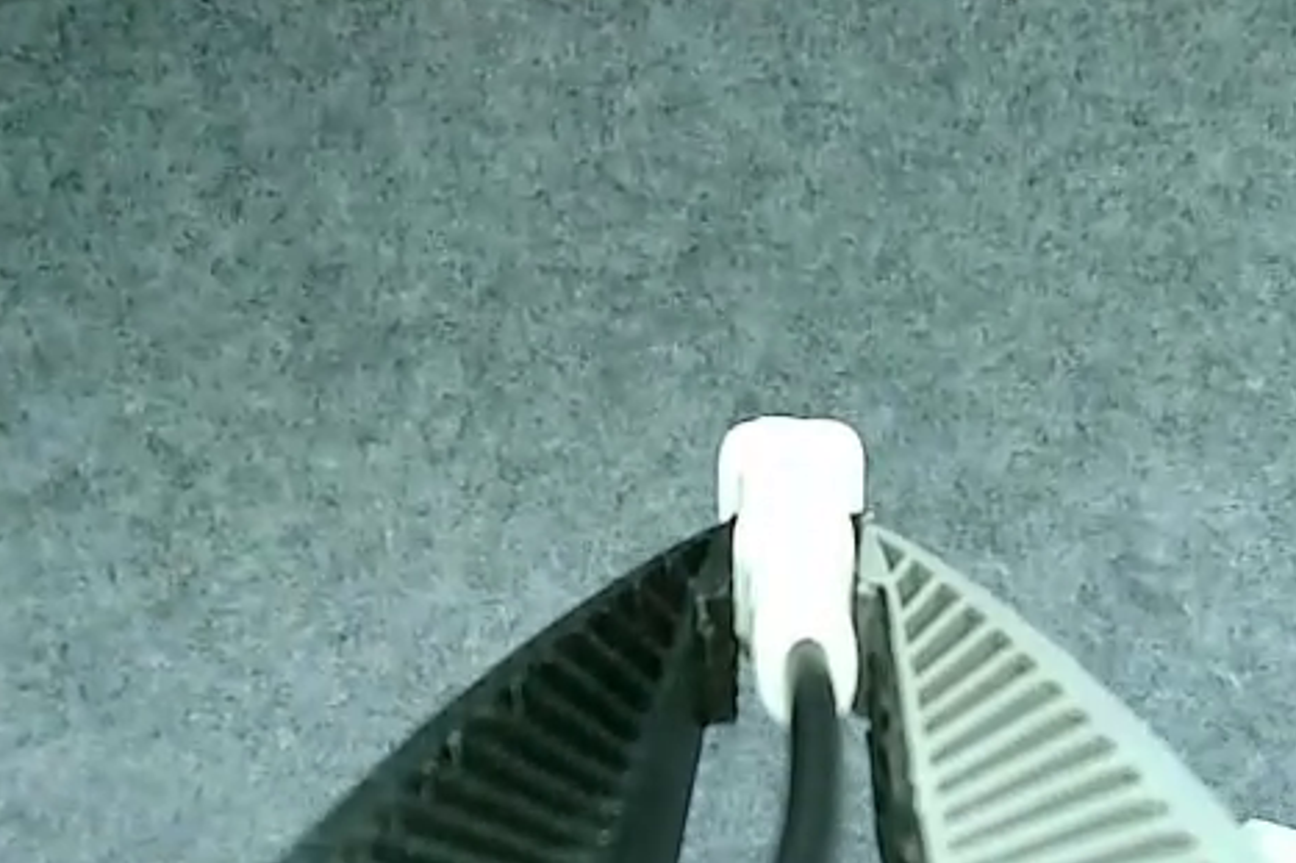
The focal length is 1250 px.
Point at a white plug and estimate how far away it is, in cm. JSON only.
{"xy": [792, 514], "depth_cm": 12.7}
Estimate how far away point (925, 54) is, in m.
0.234
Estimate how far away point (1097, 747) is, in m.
0.094
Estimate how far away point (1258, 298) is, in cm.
23.0
